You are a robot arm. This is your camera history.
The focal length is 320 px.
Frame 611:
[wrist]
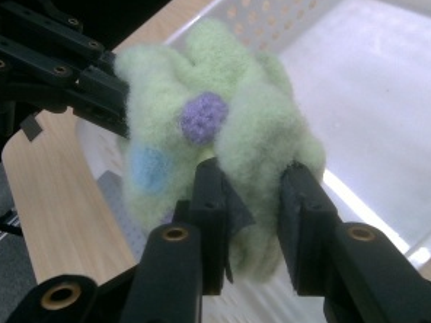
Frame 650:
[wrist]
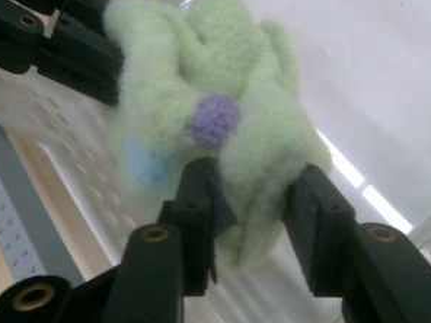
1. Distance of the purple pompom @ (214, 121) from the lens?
3.4 inches
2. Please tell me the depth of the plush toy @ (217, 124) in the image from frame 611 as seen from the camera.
3.5 inches
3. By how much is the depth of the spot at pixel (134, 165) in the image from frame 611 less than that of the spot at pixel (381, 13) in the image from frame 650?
3.1 inches
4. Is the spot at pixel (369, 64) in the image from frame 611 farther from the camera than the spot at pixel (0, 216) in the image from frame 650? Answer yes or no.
yes
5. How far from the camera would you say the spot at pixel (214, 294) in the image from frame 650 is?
6.2 inches
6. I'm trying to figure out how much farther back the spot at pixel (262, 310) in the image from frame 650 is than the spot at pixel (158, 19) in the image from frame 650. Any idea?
1.9 inches
